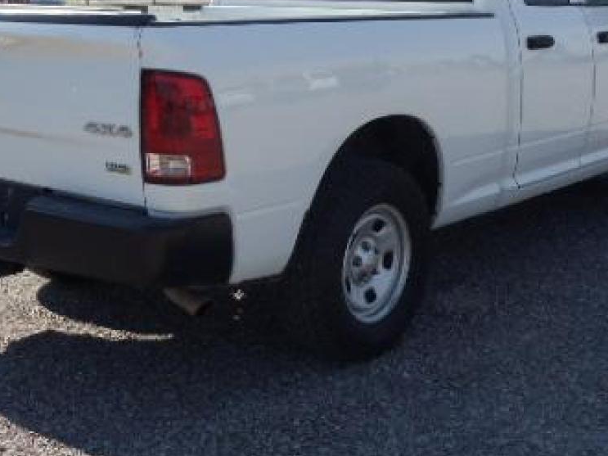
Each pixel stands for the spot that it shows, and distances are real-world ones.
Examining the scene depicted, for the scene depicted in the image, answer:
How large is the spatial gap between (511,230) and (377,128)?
2.40 metres

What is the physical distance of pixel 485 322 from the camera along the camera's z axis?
16.5 feet

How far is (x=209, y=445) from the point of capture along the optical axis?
12.4 feet

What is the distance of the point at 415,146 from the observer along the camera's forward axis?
15.6 feet

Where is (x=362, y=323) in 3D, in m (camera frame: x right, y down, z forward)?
(0.25, 0.40, 4.44)

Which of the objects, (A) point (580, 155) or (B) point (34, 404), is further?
(A) point (580, 155)

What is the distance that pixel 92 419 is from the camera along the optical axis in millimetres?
3975

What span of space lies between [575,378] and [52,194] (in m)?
2.22

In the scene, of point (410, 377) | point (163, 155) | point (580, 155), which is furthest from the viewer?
point (580, 155)

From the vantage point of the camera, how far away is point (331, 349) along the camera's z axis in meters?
4.32

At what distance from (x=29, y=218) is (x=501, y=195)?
8.15 feet

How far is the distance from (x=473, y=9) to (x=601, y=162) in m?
1.60

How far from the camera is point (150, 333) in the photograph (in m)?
4.85

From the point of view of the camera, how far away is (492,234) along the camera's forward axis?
662cm

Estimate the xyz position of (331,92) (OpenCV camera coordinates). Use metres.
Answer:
(0.10, -0.53, 4.05)

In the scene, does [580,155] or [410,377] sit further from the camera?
[580,155]

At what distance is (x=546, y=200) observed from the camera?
7571mm

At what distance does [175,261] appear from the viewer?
3.61 meters

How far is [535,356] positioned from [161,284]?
180 centimetres

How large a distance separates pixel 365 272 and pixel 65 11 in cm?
167

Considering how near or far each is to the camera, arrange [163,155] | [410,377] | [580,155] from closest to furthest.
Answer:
[163,155] < [410,377] < [580,155]

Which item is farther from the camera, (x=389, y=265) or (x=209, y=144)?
(x=389, y=265)

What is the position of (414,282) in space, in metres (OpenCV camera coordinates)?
(0.49, 0.24, 4.67)
